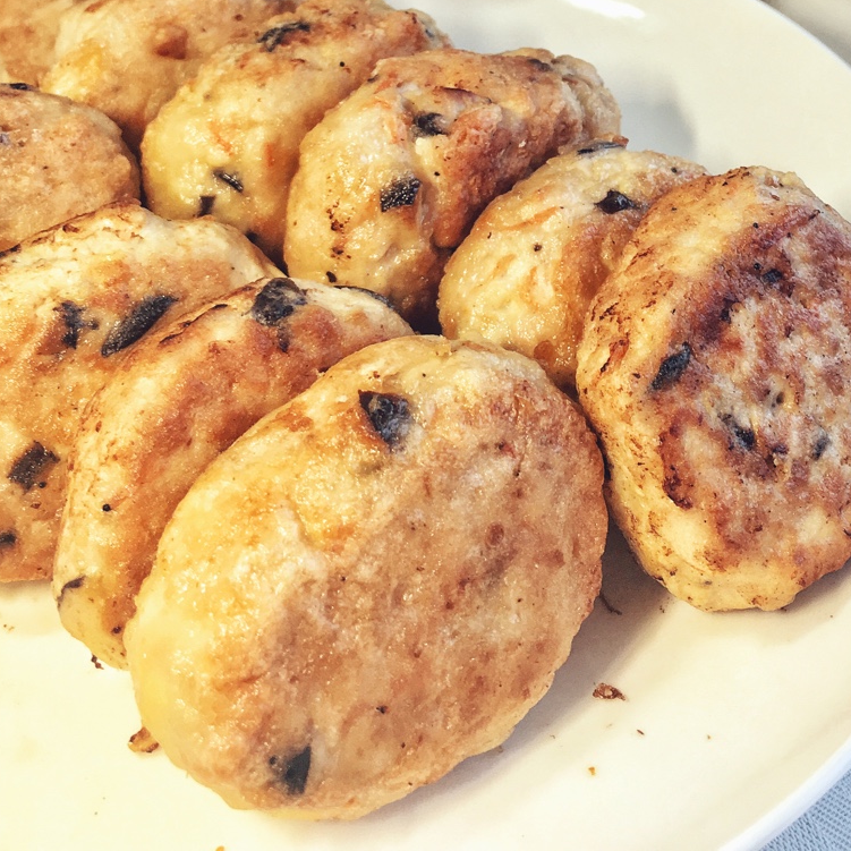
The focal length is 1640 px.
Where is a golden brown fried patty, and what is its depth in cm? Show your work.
Pixel: (371, 579)
Opposite edges: (184, 767), (558, 392)
Size in the image = sqrt((558 - 184)**2 + (767 - 392)**2) = 530 px
True size ~ 9.7 cm
Distance from the camera = focal length * true size / size in the image = 1640 * 9.7 / 530 = 30.0 cm
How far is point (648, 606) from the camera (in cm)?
33.5
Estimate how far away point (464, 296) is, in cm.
33.9
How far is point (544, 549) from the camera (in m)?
0.312
